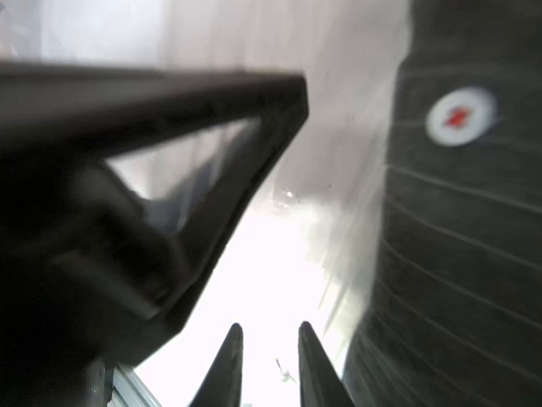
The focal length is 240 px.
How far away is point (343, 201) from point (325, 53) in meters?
0.072

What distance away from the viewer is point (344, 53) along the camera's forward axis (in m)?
0.117

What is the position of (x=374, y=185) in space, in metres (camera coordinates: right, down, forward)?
(0.048, -0.008, 0.112)

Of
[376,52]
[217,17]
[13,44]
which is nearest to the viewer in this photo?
[376,52]

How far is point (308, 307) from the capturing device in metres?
0.134

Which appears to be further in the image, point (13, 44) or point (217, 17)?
point (13, 44)

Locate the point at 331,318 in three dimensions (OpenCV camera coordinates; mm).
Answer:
(32, 56, 127)

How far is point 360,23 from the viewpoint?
0.368ft

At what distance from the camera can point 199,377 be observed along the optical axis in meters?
0.188

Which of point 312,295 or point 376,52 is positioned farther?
point 312,295

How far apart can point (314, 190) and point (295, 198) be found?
0.042 ft

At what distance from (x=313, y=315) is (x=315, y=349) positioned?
0.187 ft

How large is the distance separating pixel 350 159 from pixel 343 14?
0.221 feet

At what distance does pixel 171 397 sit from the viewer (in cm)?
21.0

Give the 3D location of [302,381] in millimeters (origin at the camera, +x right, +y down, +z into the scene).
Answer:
(12, 63, 92)

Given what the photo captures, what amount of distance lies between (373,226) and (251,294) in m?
0.088

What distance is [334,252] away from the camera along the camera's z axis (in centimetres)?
12.5

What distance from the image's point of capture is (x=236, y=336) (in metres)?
0.086

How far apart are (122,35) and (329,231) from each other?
281 millimetres

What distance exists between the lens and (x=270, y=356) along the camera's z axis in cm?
15.0

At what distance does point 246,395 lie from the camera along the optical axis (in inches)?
6.38

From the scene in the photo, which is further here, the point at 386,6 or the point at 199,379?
the point at 199,379

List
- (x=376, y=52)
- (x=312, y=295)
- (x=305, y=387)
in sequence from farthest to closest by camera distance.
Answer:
(x=312, y=295)
(x=376, y=52)
(x=305, y=387)
